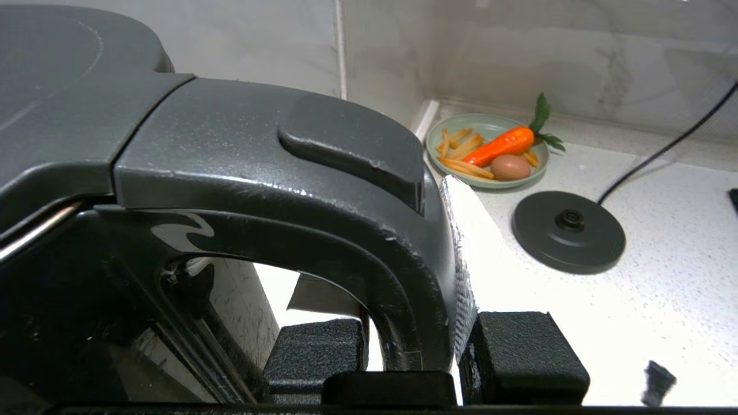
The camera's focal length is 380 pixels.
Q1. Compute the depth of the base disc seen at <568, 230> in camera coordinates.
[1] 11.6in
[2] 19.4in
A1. 2

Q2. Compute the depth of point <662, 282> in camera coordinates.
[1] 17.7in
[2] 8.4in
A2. 1

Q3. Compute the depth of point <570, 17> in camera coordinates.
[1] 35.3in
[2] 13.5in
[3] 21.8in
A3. 3

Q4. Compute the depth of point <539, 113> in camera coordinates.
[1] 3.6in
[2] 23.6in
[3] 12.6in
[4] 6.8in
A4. 2

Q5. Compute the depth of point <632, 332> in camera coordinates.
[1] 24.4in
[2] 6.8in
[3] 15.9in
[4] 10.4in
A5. 3

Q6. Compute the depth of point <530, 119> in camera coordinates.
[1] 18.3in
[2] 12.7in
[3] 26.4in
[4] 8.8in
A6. 3

